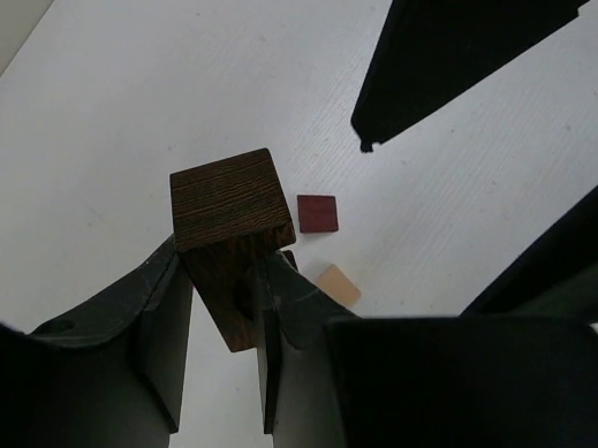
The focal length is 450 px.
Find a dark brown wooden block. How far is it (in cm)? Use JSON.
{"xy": [228, 203], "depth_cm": 11.8}
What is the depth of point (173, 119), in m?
0.407
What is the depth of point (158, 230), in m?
0.396
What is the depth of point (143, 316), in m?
0.081
